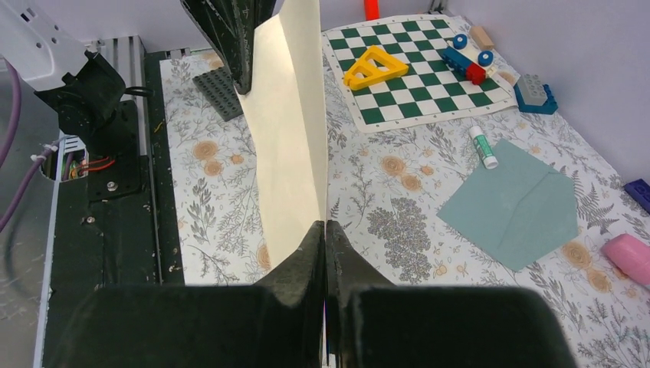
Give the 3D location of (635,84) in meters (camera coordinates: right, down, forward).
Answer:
(0.476, -0.160, 0.509)

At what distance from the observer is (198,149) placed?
0.533 meters

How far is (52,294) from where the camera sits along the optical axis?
39.4cm

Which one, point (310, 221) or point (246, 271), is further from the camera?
point (246, 271)

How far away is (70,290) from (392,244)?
409 mm

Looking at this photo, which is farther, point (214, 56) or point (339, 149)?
point (214, 56)

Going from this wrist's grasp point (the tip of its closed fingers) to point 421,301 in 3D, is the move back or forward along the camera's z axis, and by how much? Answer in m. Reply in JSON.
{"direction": "back", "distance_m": 0.117}

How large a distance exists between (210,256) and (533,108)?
0.618 m

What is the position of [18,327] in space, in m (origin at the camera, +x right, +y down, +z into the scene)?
(-0.352, 0.159, 0.373)

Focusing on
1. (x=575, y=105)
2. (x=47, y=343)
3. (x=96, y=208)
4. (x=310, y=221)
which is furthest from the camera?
(x=575, y=105)

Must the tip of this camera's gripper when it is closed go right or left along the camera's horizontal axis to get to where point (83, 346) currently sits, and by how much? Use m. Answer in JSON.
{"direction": "left", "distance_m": 0.022}

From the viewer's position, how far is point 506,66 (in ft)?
2.308

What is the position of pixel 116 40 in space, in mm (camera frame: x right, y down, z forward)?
(-440, -306, 680)

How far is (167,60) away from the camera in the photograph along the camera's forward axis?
653mm

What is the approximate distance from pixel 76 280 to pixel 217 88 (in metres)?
0.373

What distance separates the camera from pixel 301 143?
0.639ft

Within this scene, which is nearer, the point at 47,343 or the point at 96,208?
the point at 47,343

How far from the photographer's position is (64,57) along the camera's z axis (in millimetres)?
381

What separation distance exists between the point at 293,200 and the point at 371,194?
314 mm

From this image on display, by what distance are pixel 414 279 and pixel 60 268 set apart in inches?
17.69

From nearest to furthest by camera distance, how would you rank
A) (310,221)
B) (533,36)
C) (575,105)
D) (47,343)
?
(310,221), (47,343), (575,105), (533,36)

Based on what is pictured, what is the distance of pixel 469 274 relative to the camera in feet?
1.448

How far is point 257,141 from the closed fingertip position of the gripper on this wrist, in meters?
0.108

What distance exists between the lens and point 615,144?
1.830 feet

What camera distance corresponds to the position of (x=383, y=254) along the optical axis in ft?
1.479

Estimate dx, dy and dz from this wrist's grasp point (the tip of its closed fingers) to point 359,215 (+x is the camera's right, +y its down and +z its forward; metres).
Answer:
(0.046, 0.021, 0.334)

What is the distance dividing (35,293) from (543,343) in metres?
0.532
